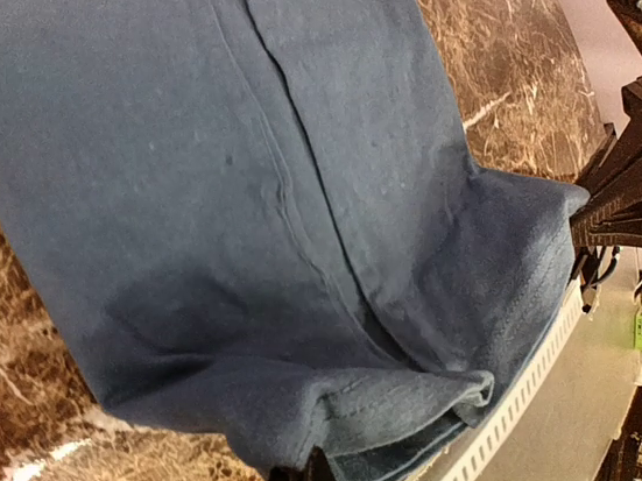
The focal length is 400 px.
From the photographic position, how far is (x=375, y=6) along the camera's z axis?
20.5cm

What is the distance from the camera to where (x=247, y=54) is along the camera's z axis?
162 mm

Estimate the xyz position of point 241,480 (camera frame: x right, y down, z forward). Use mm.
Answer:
(-34, 107, 154)

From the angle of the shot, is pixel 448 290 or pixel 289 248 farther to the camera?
pixel 448 290

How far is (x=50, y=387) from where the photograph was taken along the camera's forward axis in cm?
11.3

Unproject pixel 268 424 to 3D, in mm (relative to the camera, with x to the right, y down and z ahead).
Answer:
(-12, 44, 88)

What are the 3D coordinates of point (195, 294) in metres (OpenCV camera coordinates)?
(-0.048, 0.020, 0.147)

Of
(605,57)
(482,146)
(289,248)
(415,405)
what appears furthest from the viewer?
(605,57)

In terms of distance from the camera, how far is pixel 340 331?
17.6cm

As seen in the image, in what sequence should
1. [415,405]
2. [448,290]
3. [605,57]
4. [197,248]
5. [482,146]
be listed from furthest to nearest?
[605,57]
[482,146]
[448,290]
[197,248]
[415,405]

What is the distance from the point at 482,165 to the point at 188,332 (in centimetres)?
22.0

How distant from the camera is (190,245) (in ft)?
0.481

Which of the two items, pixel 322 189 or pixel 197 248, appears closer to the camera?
pixel 197 248

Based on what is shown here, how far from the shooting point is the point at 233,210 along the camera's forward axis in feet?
0.517

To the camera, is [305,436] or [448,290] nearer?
[305,436]

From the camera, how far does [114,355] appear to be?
126 mm

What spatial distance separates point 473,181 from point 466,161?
1.6cm

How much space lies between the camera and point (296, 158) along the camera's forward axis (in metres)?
0.175

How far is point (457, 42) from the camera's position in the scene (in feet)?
0.850

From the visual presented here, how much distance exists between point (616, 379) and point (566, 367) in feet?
0.956

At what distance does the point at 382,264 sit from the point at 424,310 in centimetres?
3.1

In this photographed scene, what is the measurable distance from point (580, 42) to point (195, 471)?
687 millimetres
